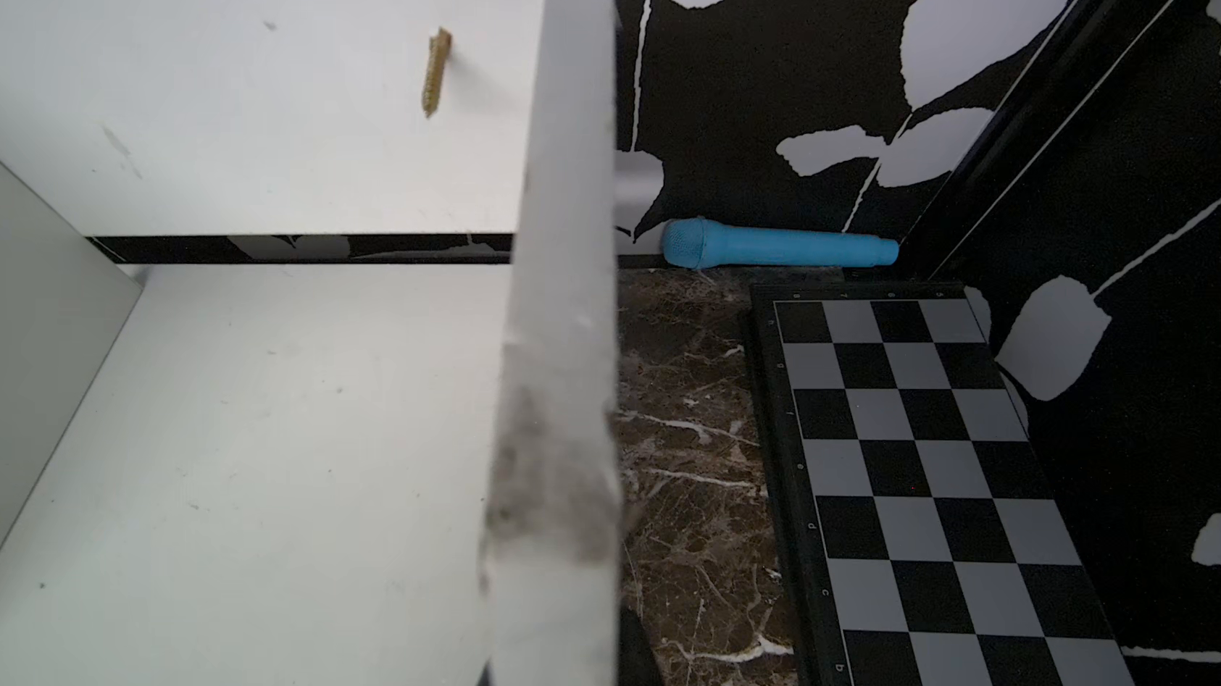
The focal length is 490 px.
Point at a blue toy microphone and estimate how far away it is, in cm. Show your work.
Pixel: (776, 254)
Opposite edges: (661, 244), (898, 244)
Span in the image = 898 − 661 = 237 px
True span ≈ 23.3 cm
Distance = focal length × true span / span in the image = 490 × 23.3 / 237 = 48.2 cm
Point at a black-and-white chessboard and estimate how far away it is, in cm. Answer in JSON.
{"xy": [926, 505], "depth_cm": 33.6}
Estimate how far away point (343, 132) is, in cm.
15.2
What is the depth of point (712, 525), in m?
0.380
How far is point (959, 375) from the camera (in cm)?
37.8
